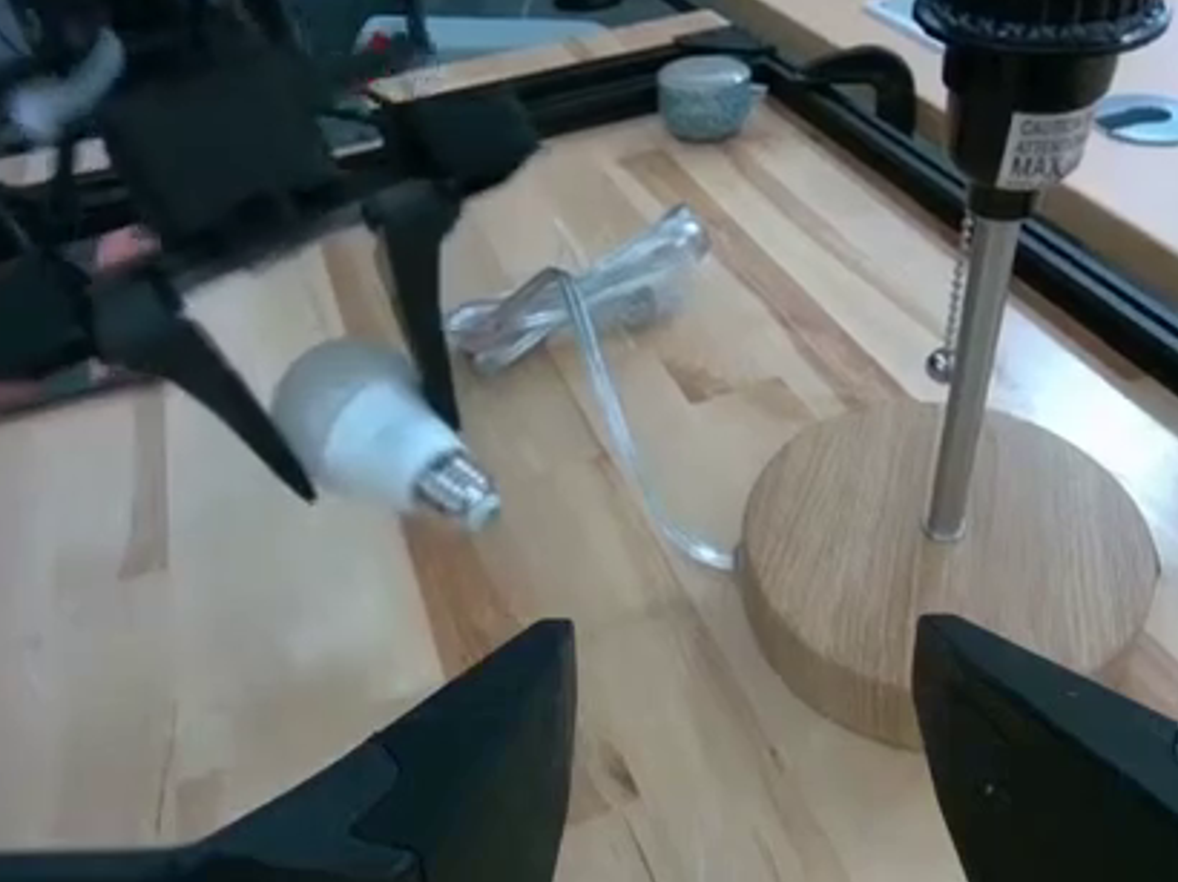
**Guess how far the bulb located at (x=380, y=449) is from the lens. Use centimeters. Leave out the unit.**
32.6

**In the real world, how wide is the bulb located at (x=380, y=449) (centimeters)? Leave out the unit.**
4.6

